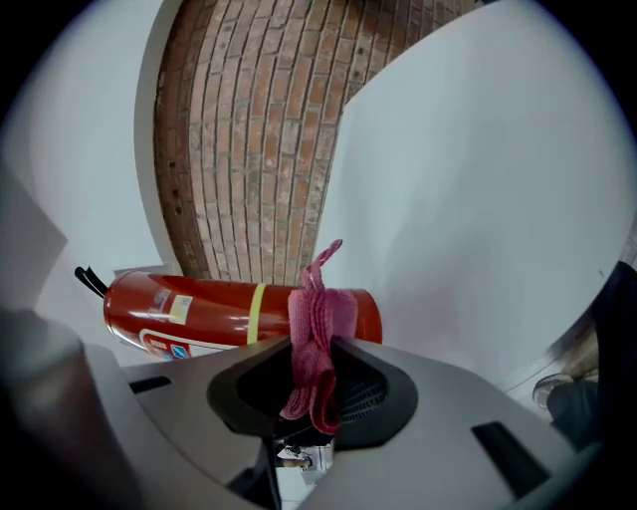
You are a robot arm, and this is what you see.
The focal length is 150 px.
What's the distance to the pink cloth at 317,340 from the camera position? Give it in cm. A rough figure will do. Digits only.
10
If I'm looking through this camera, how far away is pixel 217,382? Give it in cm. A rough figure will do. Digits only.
5
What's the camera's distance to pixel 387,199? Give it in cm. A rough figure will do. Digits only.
18
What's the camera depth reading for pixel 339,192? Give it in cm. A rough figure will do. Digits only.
38
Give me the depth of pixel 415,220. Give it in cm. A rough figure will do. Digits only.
14
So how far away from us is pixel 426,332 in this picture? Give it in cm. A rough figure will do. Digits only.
11
